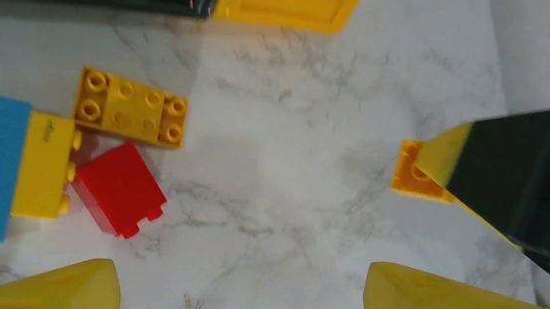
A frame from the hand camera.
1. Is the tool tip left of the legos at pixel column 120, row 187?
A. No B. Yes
A
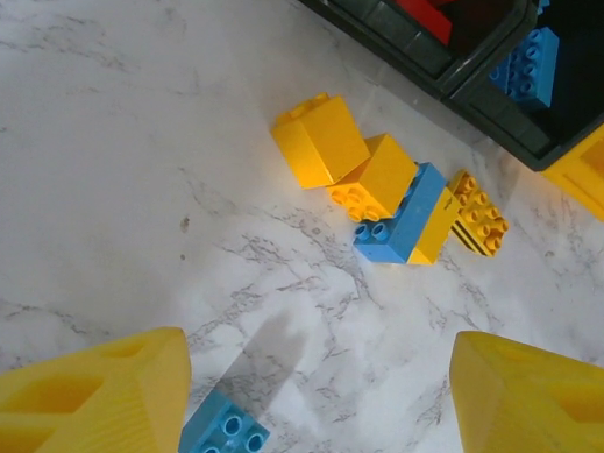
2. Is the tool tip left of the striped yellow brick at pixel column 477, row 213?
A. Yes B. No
A
